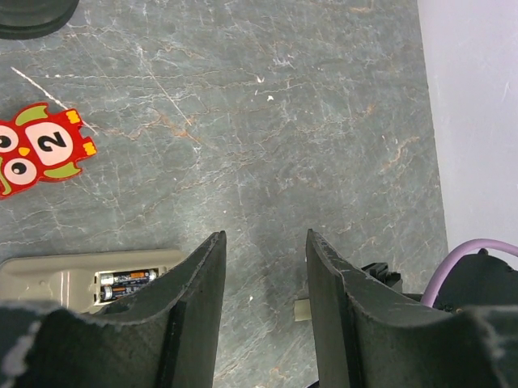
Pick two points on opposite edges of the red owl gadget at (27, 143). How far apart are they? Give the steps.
Physical span ≈ 4.7 cm
Edge pixels: (18, 112), (39, 180)
Span in the image = √((39 − 18)² + (180 − 112)²) = 71 px
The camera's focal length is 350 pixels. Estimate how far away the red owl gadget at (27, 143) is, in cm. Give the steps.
Depth = focal length × physical span / span in the image = 350 × 4.7 / 71 = 23.2 cm
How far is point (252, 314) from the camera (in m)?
0.370
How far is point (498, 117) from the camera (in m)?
0.706
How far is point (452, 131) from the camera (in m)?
0.769
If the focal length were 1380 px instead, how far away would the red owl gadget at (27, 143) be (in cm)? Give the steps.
Depth = focal length × physical span / span in the image = 1380 × 4.7 / 71 = 91.4 cm
